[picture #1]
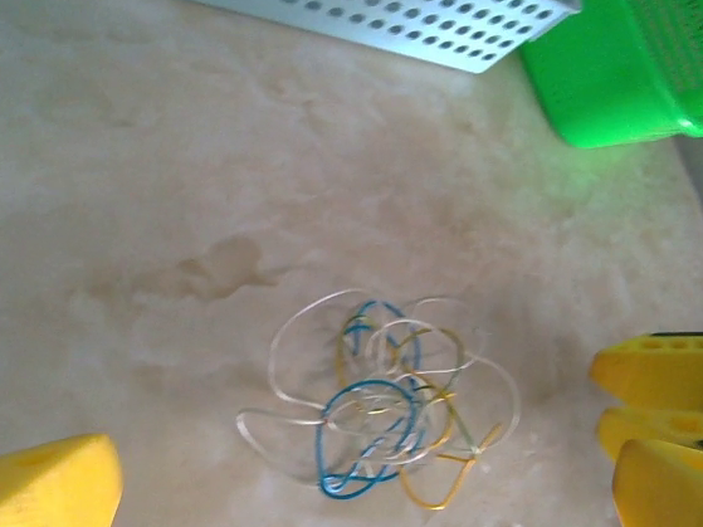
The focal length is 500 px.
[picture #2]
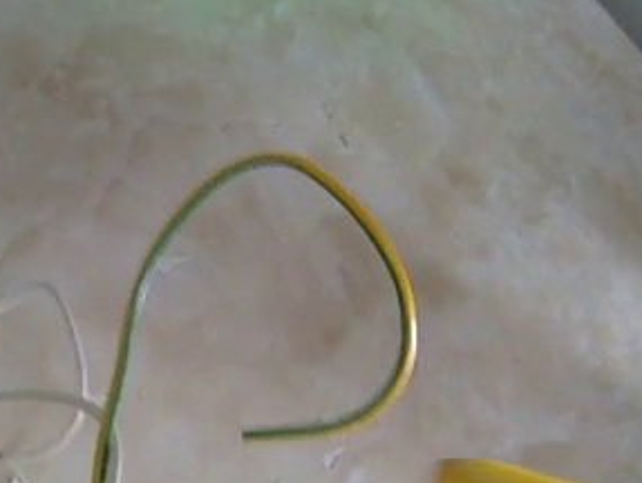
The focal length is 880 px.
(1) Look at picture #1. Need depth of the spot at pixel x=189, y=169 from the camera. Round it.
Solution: Looks like 23 cm.
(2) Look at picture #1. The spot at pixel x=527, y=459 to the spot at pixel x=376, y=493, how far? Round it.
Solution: My estimate is 11 cm.
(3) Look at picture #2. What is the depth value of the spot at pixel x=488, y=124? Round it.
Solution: The camera is 43 cm from the spot at pixel x=488, y=124.
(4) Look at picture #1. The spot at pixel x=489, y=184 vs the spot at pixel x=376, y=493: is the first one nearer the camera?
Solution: no
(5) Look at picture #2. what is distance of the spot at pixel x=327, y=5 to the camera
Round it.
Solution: Estimated at 39 cm.
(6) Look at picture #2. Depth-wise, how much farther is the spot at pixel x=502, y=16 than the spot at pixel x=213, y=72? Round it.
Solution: About 18 cm.
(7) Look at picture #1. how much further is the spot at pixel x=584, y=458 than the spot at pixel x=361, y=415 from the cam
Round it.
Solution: Approximately 8 cm.
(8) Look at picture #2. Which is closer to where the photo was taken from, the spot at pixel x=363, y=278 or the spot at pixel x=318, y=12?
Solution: The spot at pixel x=363, y=278, it seems.
